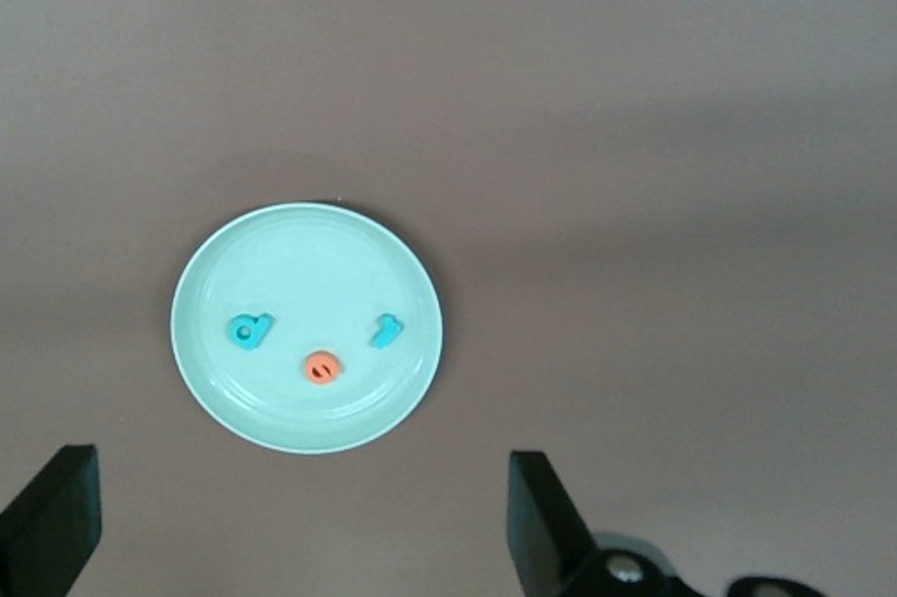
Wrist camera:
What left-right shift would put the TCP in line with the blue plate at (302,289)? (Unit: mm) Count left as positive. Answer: 26
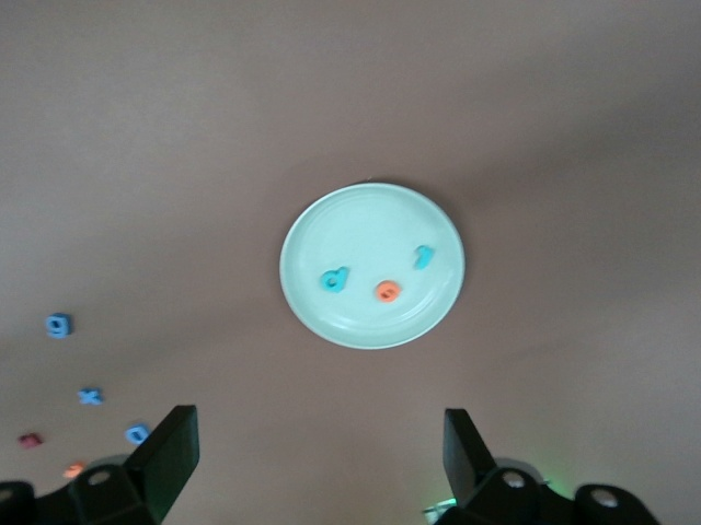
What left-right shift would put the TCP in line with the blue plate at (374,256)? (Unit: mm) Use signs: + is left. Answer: -37
